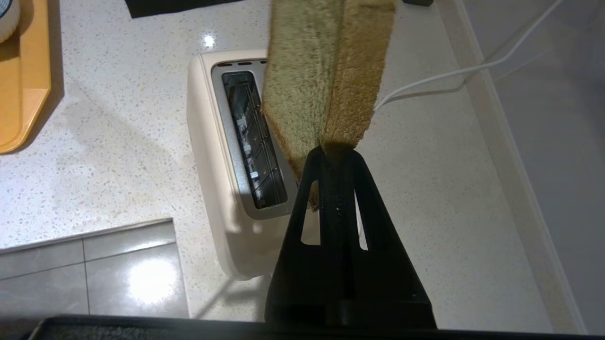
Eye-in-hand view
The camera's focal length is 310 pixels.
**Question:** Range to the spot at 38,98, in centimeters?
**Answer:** Around 35.0 centimeters

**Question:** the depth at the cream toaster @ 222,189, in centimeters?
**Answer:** Around 26.0 centimeters

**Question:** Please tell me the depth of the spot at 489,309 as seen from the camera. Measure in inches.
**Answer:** Around 20.3 inches

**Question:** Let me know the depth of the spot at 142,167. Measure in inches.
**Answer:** Around 15.4 inches

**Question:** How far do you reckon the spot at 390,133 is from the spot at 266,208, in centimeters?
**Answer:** Around 35.0 centimeters

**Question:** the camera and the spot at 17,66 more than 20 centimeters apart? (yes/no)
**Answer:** Yes

